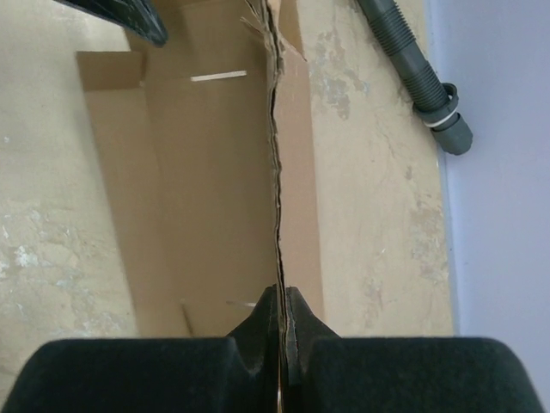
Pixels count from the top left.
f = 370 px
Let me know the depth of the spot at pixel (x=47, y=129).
The spot at pixel (x=47, y=129) sits about 40.4cm away.
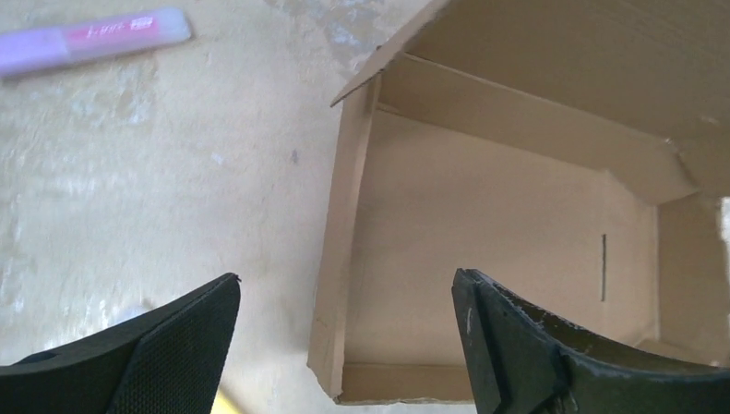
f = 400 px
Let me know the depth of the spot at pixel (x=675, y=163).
The spot at pixel (x=675, y=163) sits about 32.4cm away.
